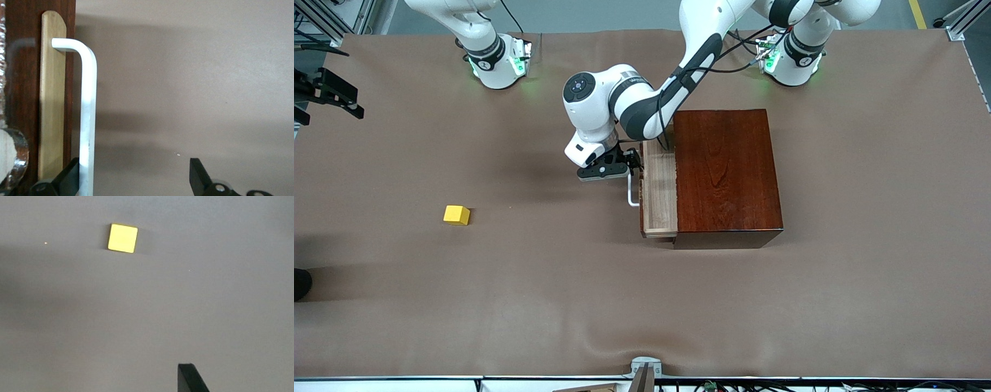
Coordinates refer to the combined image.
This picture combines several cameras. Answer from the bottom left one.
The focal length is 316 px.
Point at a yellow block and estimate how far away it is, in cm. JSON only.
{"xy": [122, 237], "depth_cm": 60.2}
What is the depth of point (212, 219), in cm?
64.1
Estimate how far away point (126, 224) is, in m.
0.646
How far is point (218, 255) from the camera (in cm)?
65.2
